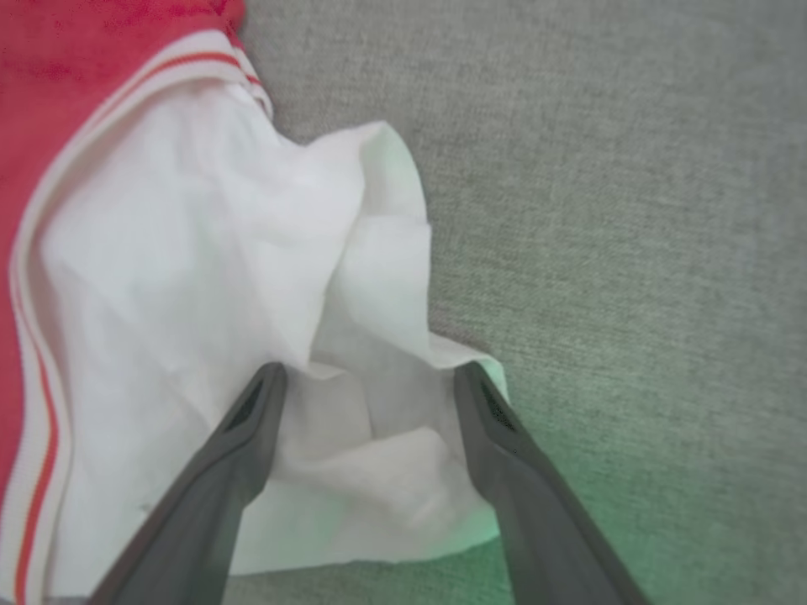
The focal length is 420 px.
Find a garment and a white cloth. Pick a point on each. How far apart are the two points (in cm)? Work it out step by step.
Garment: pixel (95, 249), depth ≈ 10.5 cm
White cloth: pixel (234, 249), depth ≈ 10.1 cm
Offset in the image plane ≈ 3.7 cm
Depth offset = 10.5 − 10.1 = 0.4 cm
Straight-line distance = √(offset in the image plane² + depth offset²) = √(3.7² + 0.4²) = 3.7 cm
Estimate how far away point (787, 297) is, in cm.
9.3
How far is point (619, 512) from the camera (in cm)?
9.6
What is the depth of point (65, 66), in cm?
11.6
